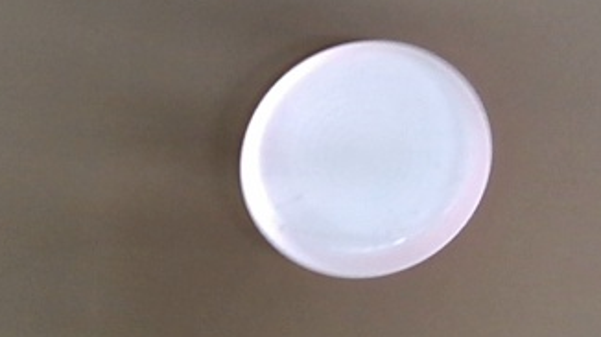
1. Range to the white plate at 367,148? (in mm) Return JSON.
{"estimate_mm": 527}
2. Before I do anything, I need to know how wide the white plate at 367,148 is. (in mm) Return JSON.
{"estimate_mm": 183}
